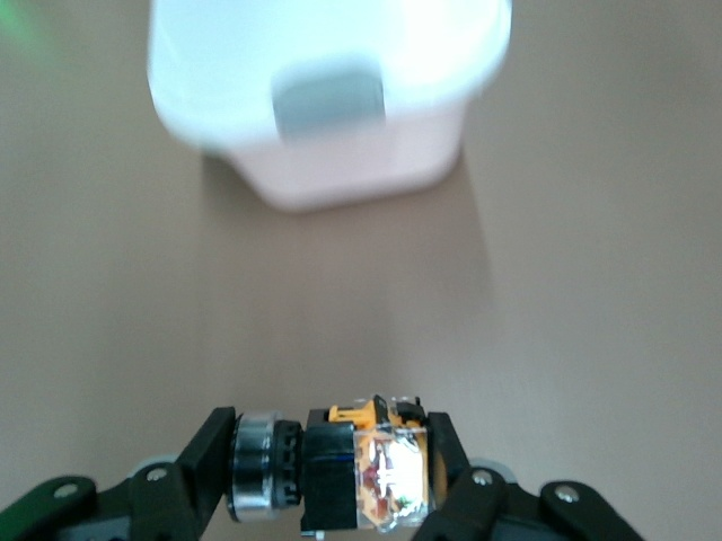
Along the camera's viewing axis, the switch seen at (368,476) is 13.5 cm out.
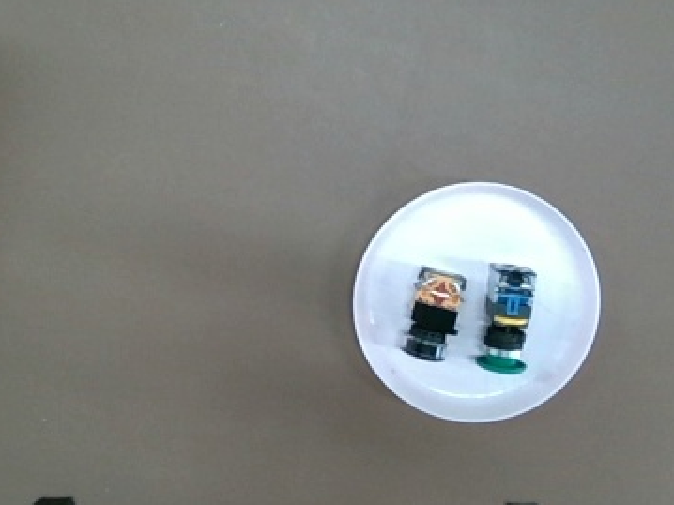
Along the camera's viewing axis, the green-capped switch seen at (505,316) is 53.1 cm out.
